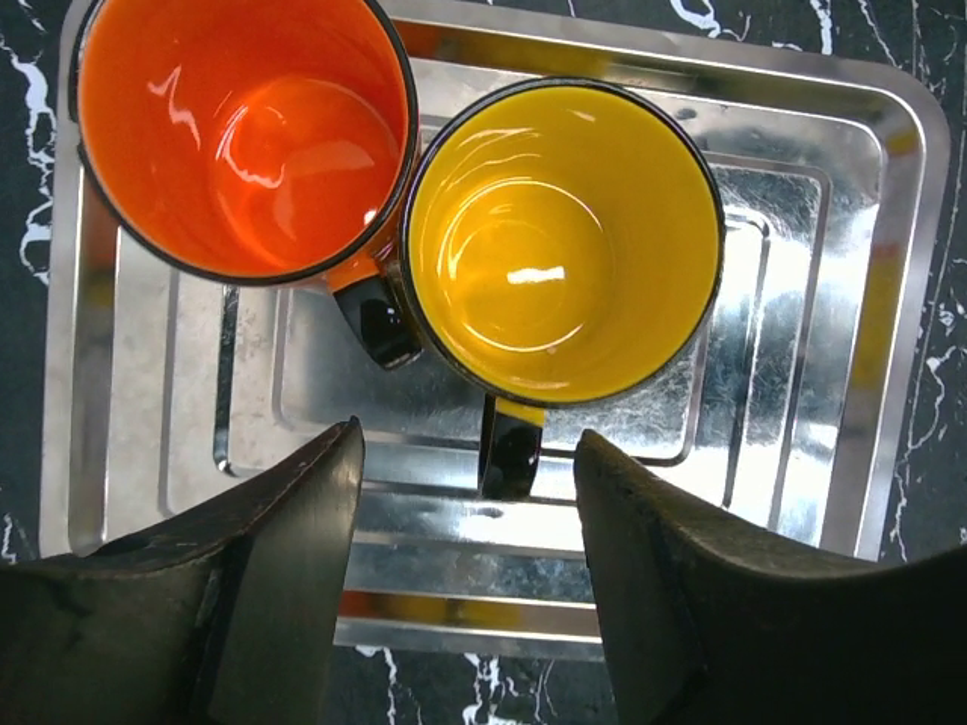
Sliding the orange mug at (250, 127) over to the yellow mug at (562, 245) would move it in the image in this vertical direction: down.
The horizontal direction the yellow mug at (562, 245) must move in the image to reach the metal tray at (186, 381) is left.
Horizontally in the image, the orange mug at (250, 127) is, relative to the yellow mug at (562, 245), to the left.
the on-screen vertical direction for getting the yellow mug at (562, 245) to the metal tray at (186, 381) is down
